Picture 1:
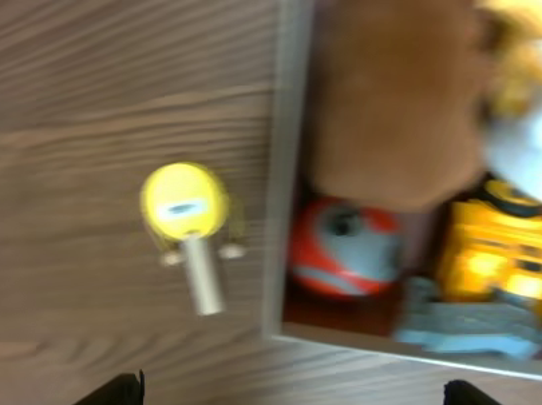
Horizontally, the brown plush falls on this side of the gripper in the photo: right
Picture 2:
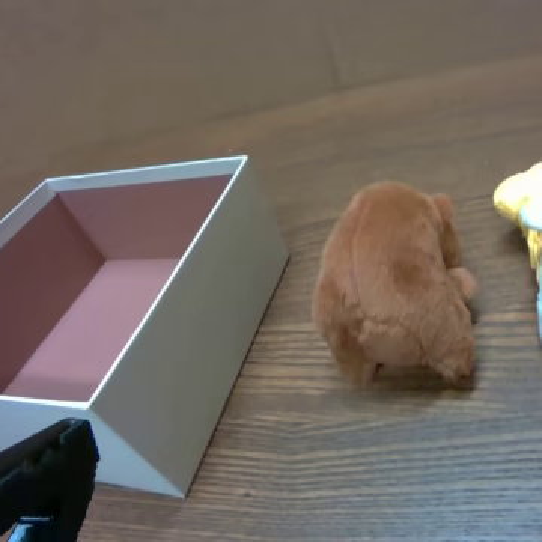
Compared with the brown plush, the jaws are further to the left in the image.
